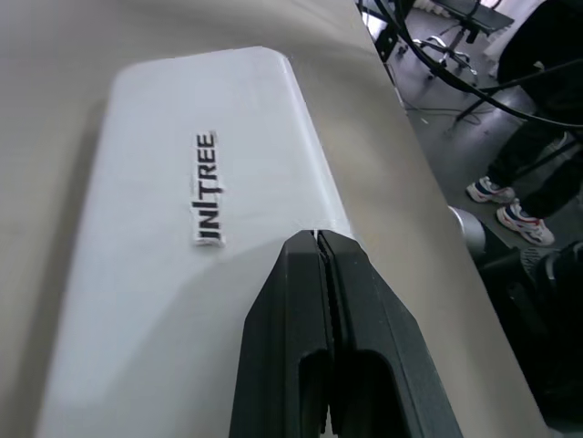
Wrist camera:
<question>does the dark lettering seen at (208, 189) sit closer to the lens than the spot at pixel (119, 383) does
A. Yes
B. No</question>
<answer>B</answer>
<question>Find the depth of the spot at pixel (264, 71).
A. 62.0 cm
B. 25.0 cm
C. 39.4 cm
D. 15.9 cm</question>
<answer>D</answer>
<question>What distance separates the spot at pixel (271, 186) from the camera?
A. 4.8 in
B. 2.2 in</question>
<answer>A</answer>
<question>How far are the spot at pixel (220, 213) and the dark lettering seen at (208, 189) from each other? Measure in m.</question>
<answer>0.012 m</answer>
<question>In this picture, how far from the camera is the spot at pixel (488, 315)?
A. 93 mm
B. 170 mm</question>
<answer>B</answer>
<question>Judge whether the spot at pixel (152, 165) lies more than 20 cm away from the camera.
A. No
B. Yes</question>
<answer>A</answer>
